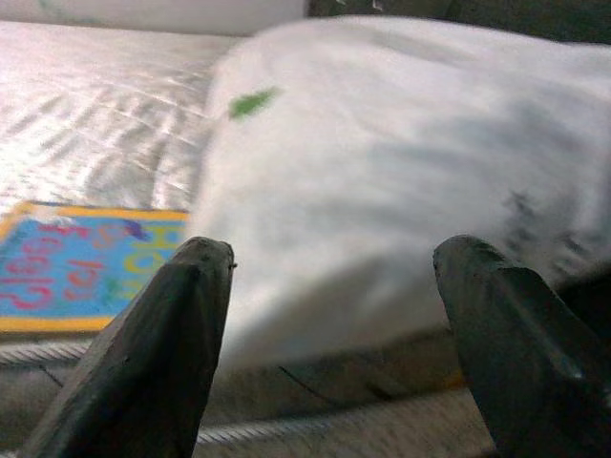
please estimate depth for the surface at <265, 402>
291 millimeters
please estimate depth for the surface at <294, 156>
247 millimeters
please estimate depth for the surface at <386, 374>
299 millimeters
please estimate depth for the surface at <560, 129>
228 millimeters
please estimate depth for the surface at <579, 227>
236 millimeters
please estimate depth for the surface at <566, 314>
64 millimeters
